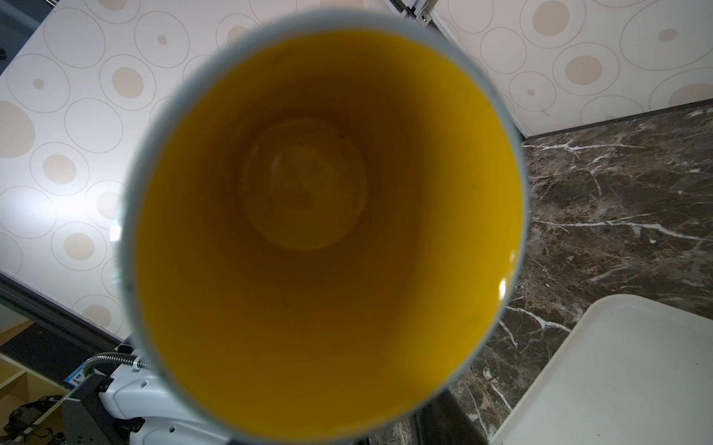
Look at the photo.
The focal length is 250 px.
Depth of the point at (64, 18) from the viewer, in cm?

49.5 cm

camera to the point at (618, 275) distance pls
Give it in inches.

12.1 in

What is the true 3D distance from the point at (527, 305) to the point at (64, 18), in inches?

38.6 in

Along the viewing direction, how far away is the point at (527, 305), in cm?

37.5 cm

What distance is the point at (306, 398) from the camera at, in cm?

6.5 cm

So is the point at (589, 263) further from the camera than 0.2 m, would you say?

yes

